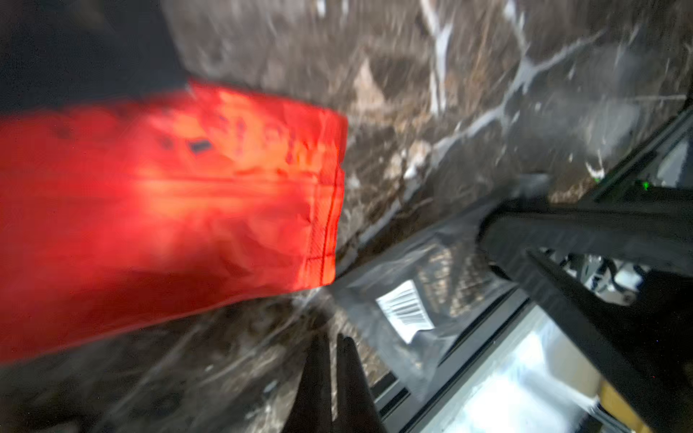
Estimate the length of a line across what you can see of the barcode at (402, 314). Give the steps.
Real size ≈ 1.8 cm
Endpoints: (390, 322), (422, 303)
Apparent size = sqrt((422 - 390)^2 + (322 - 303)^2) = 37 px
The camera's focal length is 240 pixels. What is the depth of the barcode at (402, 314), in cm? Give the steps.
Depth = focal length * real size / apparent size = 240 * 1.8 / 37 = 11.7 cm
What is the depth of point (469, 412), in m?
0.189
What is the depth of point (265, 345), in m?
0.087
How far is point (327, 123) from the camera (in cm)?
7.6
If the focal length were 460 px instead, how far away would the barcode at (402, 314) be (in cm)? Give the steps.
Depth = focal length * real size / apparent size = 460 * 1.8 / 37 = 22.4 cm
